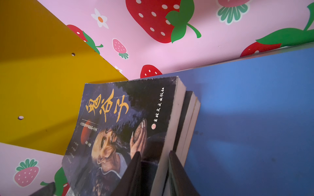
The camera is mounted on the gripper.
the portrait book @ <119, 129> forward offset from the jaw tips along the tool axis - 1.4 inches
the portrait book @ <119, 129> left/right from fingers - left 1.6 inches
